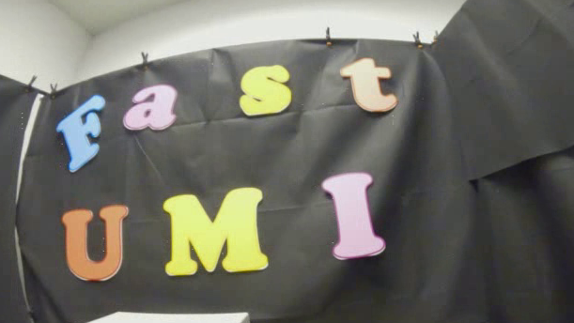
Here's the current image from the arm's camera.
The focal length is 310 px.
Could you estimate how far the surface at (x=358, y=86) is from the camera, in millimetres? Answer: ~1174 mm
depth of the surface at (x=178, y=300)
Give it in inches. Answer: ~34.3 in
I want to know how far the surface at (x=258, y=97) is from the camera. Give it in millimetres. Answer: ~1188 mm
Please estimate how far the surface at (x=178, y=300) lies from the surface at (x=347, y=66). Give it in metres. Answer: ~1.217 m
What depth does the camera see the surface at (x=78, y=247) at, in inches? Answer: ~36.0 in
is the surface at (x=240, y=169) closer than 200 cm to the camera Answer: Yes
